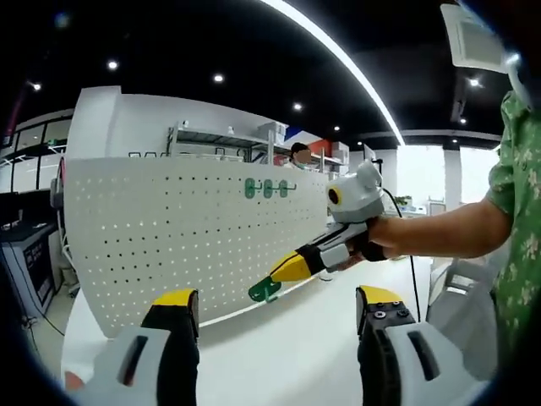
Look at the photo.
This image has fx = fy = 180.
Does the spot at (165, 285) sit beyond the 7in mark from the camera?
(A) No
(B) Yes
(B) Yes
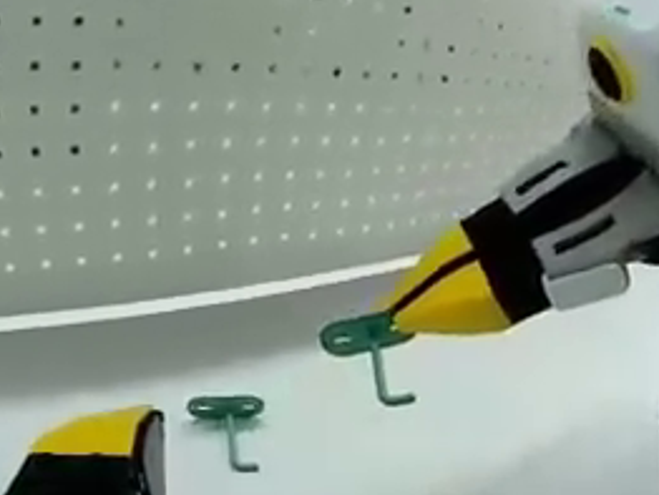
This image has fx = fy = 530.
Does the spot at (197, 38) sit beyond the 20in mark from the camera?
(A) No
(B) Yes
(A) No
